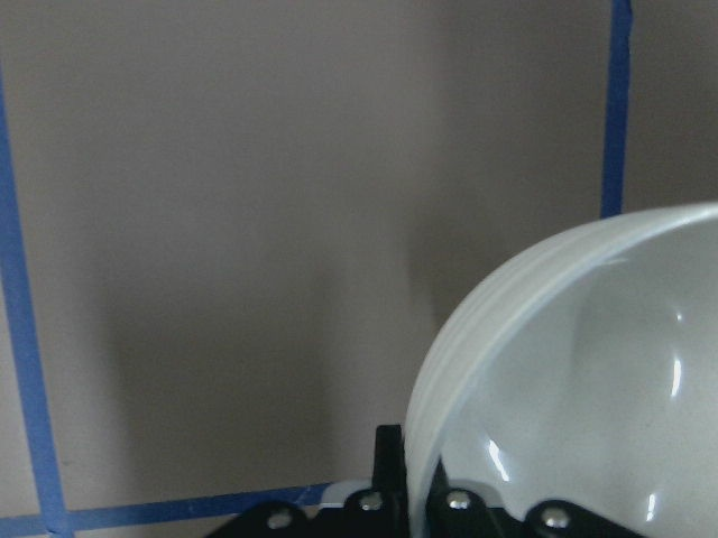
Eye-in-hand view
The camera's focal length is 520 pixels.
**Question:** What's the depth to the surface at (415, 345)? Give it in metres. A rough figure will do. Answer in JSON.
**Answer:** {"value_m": 0.23}

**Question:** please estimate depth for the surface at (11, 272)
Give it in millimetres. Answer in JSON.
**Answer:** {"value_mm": 203}

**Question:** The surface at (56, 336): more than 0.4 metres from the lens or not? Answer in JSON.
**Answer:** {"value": false}

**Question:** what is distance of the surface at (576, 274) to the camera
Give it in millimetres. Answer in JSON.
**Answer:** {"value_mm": 127}

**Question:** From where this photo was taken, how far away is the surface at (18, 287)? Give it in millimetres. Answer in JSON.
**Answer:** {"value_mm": 204}

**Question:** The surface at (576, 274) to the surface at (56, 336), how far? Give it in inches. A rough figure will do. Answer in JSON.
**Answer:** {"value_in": 8}

